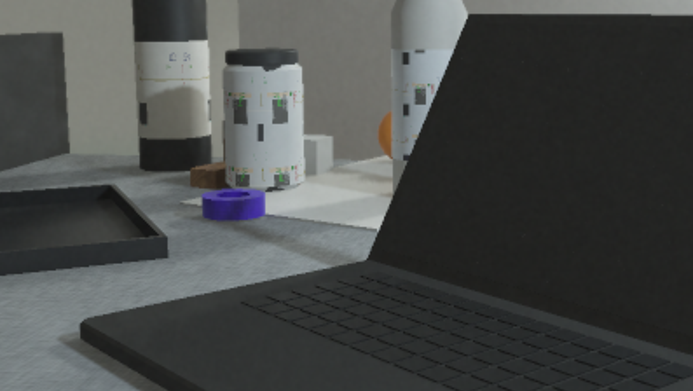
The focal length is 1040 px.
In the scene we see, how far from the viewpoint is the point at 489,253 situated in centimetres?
68.1

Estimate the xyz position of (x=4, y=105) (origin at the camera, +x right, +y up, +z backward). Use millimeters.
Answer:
(-415, 110, -1288)

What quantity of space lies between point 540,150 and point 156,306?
267 mm

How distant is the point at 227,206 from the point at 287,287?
0.895 ft

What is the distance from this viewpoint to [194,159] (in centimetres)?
126.8

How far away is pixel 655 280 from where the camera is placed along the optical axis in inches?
22.88

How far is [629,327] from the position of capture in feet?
1.91

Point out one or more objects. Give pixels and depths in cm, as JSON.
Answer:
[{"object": "bottle", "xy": [171, 51], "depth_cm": 123.5}, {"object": "laptop", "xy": [554, 269], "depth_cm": 63.7}, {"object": "jar", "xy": [264, 119], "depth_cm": 108.3}]

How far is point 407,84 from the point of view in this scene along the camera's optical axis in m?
1.02

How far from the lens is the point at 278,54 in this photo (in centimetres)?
107.9

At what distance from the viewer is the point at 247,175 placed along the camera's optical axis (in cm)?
109.7

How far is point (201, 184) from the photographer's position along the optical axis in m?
1.15

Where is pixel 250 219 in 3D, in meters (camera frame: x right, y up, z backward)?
(-0.088, -0.021, -0.966)
